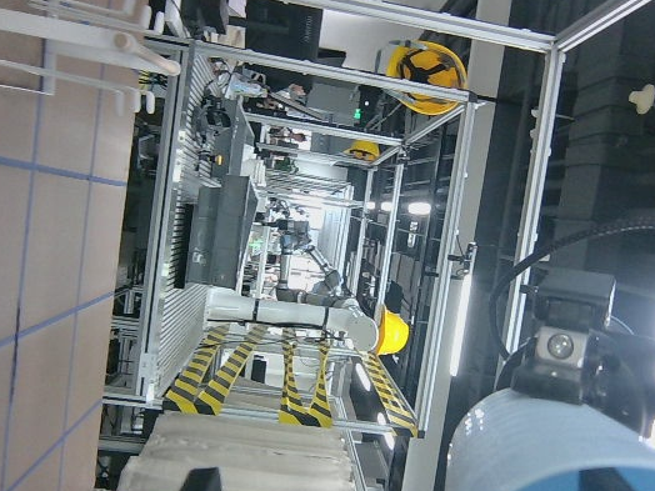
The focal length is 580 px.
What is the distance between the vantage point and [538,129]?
1.471 meters

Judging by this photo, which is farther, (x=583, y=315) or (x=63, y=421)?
(x=63, y=421)

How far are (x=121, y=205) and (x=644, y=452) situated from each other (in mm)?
1231

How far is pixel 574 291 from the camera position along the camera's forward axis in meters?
0.239

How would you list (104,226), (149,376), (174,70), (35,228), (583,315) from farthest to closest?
(149,376)
(104,226)
(35,228)
(174,70)
(583,315)

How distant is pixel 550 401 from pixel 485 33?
4.422ft

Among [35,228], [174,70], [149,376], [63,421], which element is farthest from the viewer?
[149,376]

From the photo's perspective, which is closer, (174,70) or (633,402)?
(633,402)

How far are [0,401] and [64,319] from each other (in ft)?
0.747

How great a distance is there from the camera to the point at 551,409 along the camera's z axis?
23.9cm

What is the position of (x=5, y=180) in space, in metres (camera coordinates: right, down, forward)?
(-0.404, -0.081, 0.749)

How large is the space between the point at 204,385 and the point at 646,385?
2.110 m

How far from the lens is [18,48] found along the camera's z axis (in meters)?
0.737

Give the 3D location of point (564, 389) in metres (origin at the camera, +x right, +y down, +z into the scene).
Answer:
(0.100, 0.061, 0.239)

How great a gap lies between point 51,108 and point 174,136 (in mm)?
942

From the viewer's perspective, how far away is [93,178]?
1.073 meters

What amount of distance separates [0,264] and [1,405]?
210mm

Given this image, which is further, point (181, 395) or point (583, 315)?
point (181, 395)

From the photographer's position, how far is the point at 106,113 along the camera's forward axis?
3.624ft

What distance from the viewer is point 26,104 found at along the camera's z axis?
0.781 meters

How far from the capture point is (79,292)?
3.537 feet

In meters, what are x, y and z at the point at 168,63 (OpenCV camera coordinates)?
(-0.200, -0.230, 0.750)

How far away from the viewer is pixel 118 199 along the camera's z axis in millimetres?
1242
